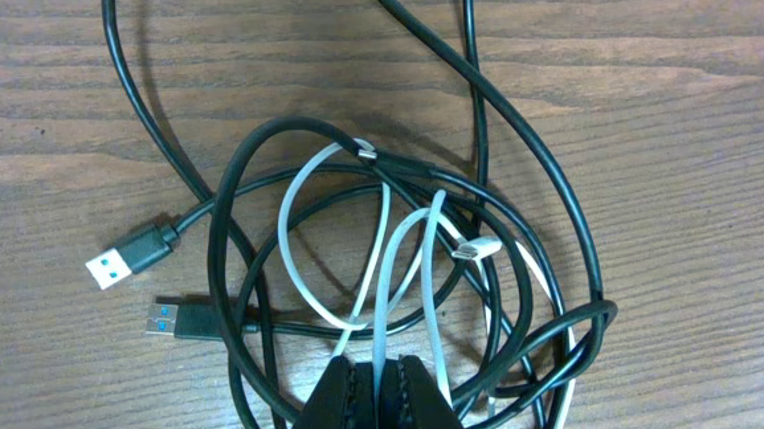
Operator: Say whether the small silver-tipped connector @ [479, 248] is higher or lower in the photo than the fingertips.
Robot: higher
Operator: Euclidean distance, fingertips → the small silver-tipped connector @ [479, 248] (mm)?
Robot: 93
